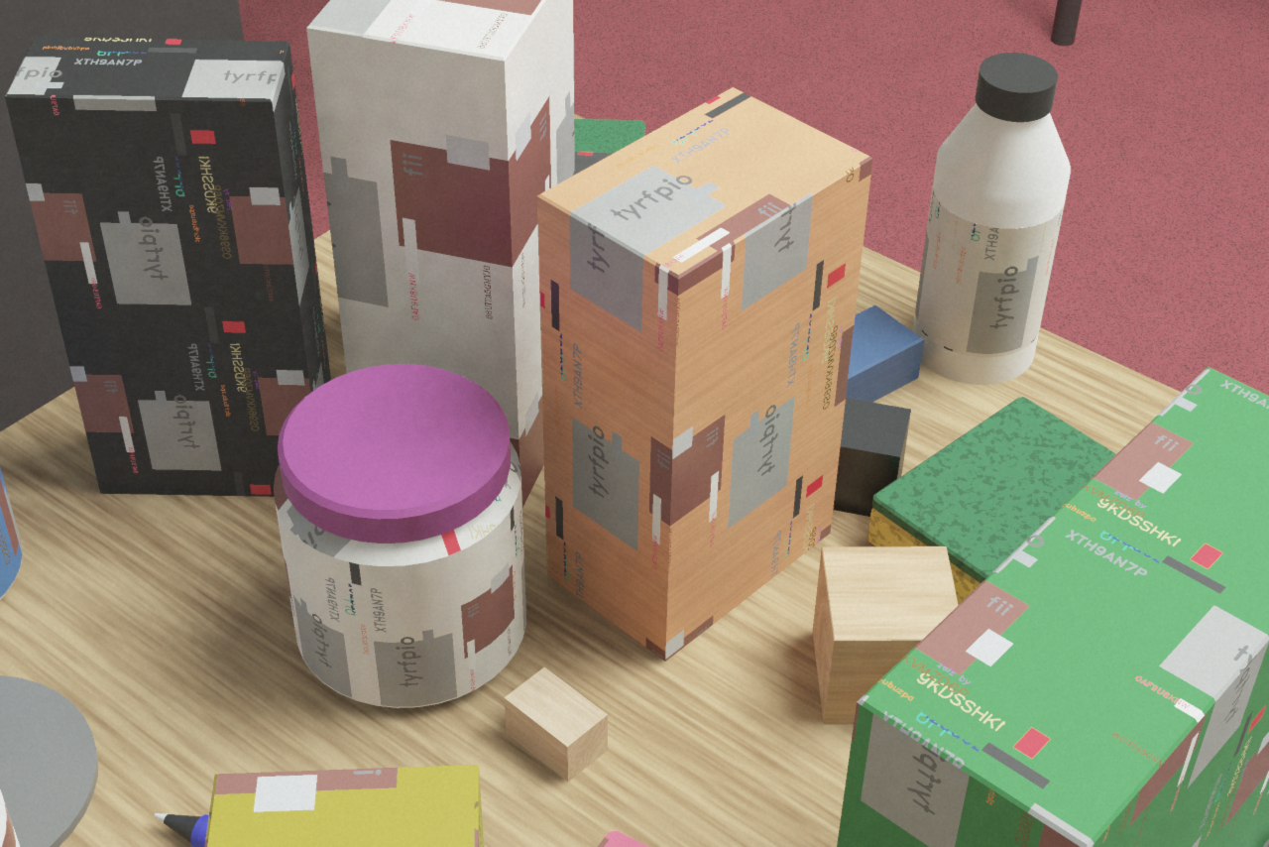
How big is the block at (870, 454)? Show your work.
Actual span ≈ 4.3 cm
Edge pixels: (862, 515), (878, 404)
Span in pixels = √((878 − 862)² + (515 − 404)²) = 112 px
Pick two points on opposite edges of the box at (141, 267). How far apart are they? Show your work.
Actual span ≈ 9.4 cm
Edge pixels: (48, 279), (315, 247)
Span in pixels = √((315 − 48)² + (279 − 247)²) = 269 px
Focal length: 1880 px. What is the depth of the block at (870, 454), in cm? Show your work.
Depth = focal length × actual span ÷ span in pixels = 1880 × 4.3 ÷ 112 = 72.2 cm
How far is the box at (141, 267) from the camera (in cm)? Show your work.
Depth = focal length × actual span ÷ span in pixels = 1880 × 9.4 ÷ 269 = 65.7 cm
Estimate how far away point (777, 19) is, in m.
2.249
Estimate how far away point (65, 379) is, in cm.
113.3
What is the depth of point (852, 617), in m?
0.635
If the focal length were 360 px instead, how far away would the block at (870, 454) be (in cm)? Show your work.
Depth = focal length × actual span ÷ span in pixels = 360 × 4.3 ÷ 112 = 13.8 cm
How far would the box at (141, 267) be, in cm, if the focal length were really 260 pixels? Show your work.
Depth = focal length × actual span ÷ span in pixels = 260 × 9.4 ÷ 269 = 9.1 cm
